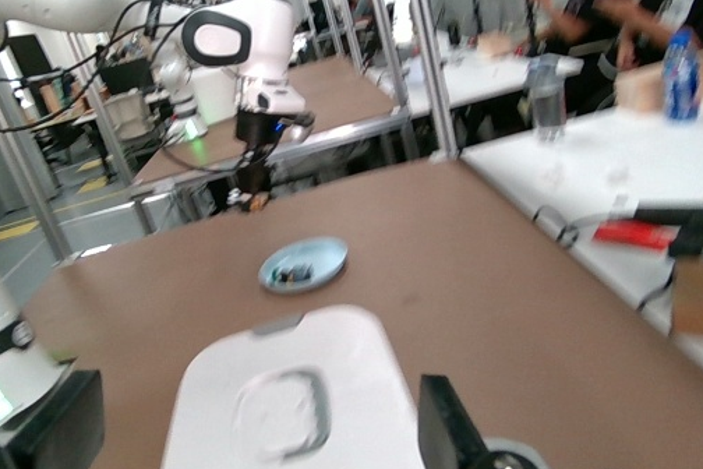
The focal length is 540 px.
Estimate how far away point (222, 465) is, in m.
0.489
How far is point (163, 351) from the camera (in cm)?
97.7
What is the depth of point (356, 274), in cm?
105.2
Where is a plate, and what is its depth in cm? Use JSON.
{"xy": [321, 256], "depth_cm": 113.1}
